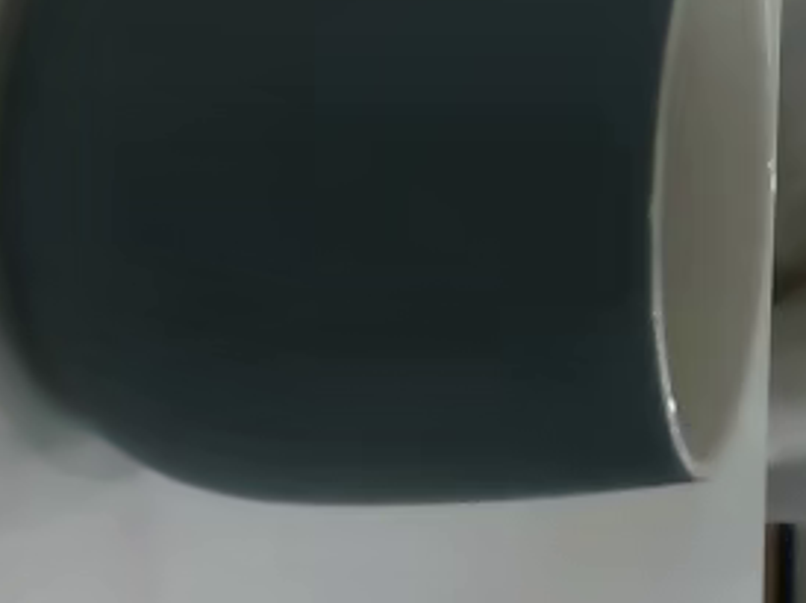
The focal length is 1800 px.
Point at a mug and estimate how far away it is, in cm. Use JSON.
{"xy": [380, 183], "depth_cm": 21.2}
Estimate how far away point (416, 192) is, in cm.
21.1
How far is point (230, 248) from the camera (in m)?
0.221
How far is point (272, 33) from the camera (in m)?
0.216
